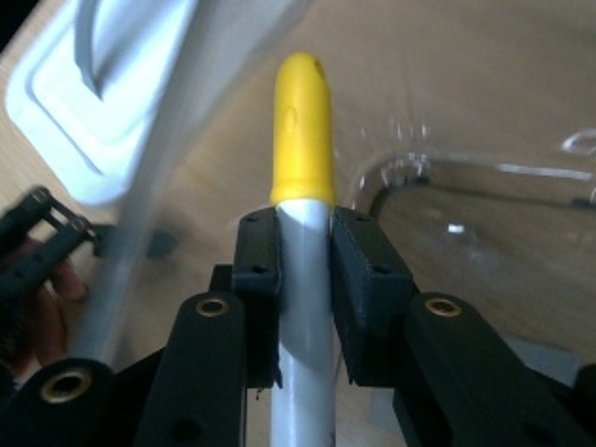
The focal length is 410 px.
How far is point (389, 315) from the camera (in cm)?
7.6
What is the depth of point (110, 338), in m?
0.241
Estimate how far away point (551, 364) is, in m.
0.161
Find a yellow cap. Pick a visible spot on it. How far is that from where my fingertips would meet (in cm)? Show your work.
Where the fingertips would meet: pixel (295, 249), depth ≈ 11.2 cm
Yellow cap: pixel (302, 132), depth ≈ 12.1 cm
Forward = object depth − fingertip depth = 12.1 − 11.2 = 0.9 cm
Right of the fingertips ≈ 0.3 cm
Down from the fingertips ≈ -3.4 cm
Straight-line distance = √(forward² + right² + down²) = √(0.9² + 0.3² + (-3.4)²) = 3.5 cm
